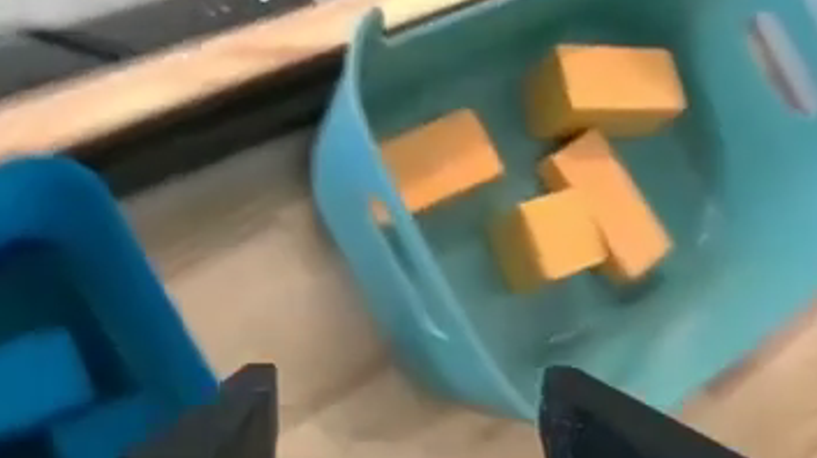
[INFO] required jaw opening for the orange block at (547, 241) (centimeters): 3.7
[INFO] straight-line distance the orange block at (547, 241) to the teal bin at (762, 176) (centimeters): 11.9
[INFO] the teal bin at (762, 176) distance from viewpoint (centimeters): 32.3
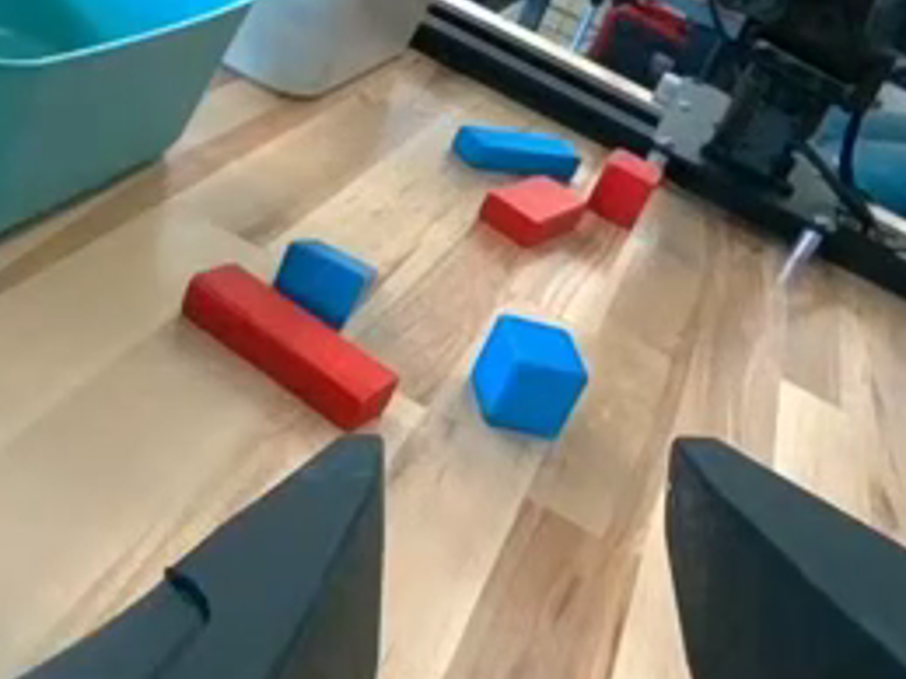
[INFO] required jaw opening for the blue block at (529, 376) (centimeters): 3.8
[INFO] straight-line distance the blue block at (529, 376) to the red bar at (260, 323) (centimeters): 9.5
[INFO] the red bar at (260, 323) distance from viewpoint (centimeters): 37.7
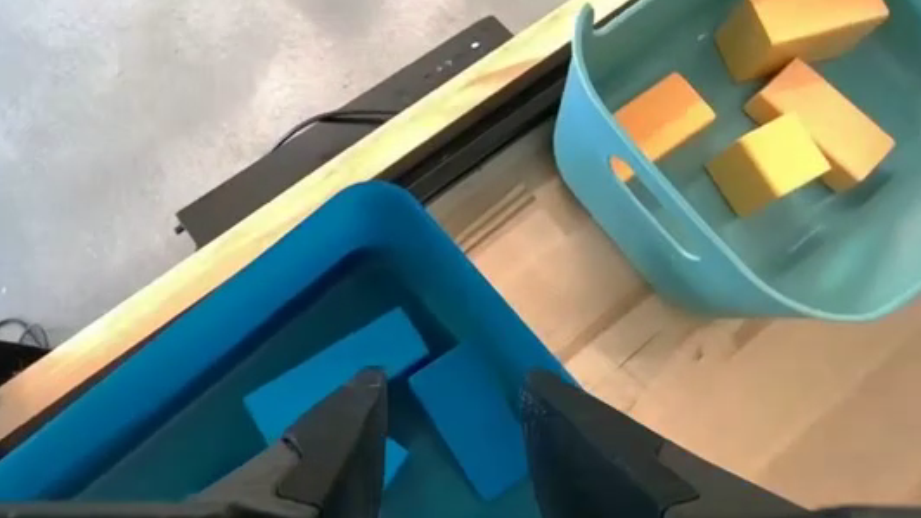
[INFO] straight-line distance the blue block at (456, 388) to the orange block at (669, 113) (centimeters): 16.0
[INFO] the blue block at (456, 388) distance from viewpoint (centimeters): 22.4
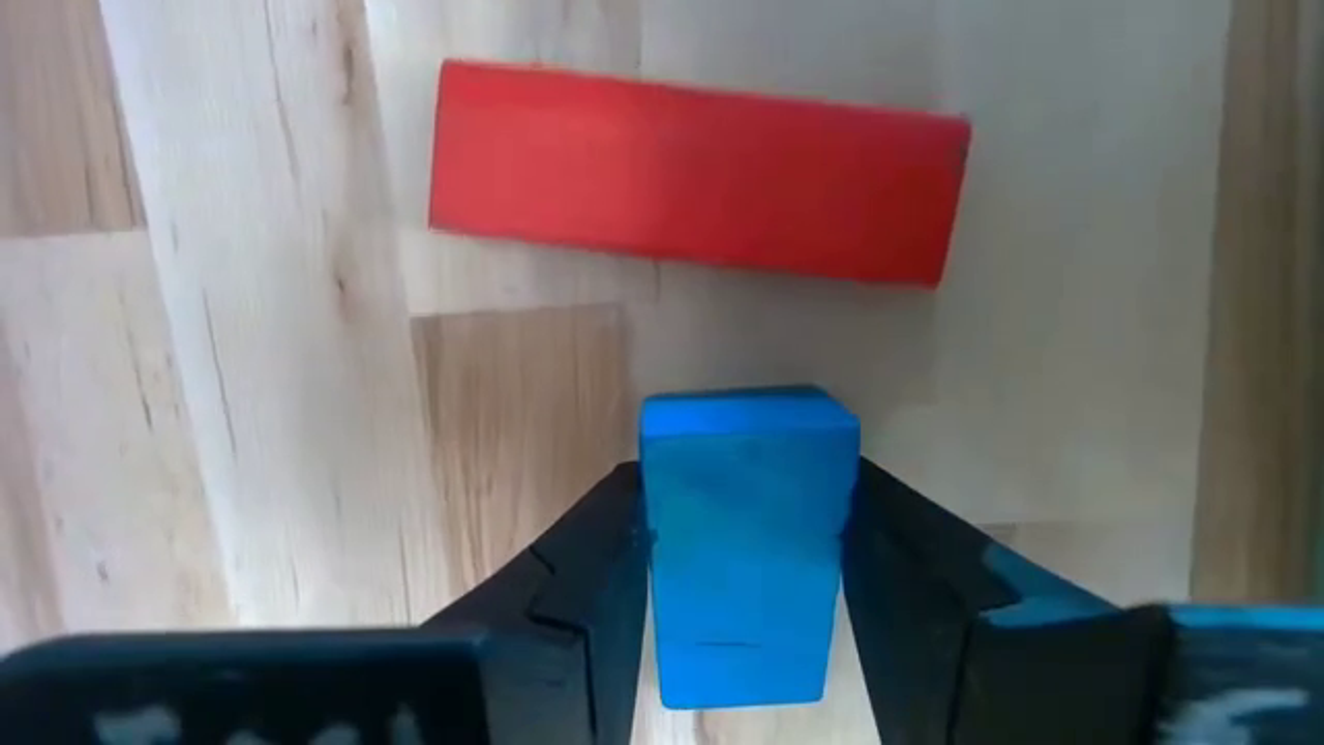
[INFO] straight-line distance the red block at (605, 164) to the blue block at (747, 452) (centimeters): 4.5
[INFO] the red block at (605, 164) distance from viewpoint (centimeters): 9.4
